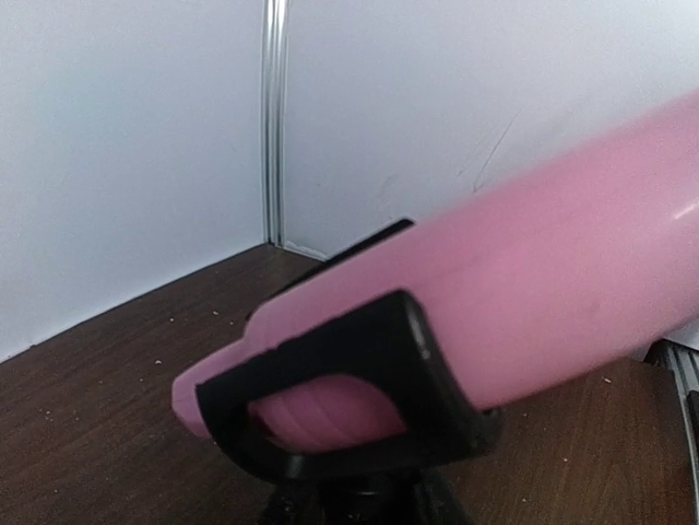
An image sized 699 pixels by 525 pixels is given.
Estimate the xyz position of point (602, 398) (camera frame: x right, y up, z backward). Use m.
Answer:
(0.263, -0.135, -0.322)

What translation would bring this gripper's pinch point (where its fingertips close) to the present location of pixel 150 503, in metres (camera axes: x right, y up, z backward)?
(-0.155, -0.116, -0.111)

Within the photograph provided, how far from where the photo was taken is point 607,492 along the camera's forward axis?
219 millimetres

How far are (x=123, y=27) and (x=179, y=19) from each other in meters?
0.096

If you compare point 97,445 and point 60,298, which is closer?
point 97,445

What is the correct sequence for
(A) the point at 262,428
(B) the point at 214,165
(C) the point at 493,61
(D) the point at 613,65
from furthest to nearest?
1. (B) the point at 214,165
2. (C) the point at 493,61
3. (D) the point at 613,65
4. (A) the point at 262,428

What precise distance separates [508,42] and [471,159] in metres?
0.180

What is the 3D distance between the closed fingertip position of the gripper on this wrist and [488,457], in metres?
0.227

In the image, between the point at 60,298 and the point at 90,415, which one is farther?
the point at 60,298

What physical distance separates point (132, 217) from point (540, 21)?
2.075 feet

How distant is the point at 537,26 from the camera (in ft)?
1.223

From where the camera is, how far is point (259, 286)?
1.720 feet

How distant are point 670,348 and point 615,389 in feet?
0.556

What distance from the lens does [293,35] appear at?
572 mm

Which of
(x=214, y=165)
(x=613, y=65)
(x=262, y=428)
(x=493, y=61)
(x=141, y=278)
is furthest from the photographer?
(x=214, y=165)

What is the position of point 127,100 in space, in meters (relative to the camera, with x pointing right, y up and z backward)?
(-0.326, 0.243, -0.407)

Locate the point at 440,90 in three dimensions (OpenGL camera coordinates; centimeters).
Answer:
(11.8, 26.6, -48.1)

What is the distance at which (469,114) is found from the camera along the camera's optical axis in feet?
1.549

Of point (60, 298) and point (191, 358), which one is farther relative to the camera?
point (60, 298)

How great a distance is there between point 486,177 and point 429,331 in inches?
19.77

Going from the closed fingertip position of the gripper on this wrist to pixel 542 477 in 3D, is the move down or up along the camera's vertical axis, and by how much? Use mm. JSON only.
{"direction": "down", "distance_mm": 113}

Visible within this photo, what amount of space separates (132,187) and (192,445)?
381 millimetres

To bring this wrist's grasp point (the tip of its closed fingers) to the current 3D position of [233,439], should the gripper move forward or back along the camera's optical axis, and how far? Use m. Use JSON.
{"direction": "back", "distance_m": 0.036}

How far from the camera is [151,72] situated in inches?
16.63

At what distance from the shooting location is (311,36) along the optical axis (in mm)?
555

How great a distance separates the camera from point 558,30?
0.359m

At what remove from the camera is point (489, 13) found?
1.308 ft
